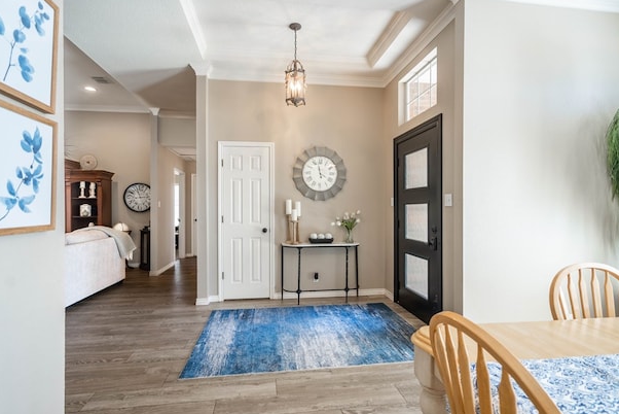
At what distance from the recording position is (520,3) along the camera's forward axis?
247cm

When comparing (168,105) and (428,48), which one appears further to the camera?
(168,105)

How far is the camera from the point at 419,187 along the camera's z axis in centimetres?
327

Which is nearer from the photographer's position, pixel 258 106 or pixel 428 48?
pixel 428 48

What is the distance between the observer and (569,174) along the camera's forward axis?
2501 mm

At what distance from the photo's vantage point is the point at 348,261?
4033 mm

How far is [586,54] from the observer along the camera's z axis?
255 centimetres

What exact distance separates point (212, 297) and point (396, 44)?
3674 millimetres

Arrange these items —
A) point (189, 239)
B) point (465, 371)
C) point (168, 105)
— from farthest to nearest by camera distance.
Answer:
point (189, 239) > point (168, 105) > point (465, 371)

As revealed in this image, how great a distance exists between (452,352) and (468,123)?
214cm

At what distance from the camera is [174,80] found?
407cm

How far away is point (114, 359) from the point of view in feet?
7.59

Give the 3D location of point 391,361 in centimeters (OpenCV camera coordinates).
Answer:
(63, 120, 228)

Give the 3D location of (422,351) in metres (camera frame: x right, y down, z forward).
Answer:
(0.39, 0.50, 1.02)

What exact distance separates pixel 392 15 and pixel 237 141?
2.23 metres

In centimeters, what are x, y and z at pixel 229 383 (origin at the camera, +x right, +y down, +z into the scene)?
(-54, 120, 200)

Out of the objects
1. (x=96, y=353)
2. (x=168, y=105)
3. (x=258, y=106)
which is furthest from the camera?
(x=168, y=105)

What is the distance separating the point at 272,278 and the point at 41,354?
2.85 metres

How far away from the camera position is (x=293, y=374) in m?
2.11

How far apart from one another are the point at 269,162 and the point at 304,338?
2220mm

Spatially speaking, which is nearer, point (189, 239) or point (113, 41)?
point (113, 41)

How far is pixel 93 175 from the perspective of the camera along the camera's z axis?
5371mm

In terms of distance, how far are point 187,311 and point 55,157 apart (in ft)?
8.66
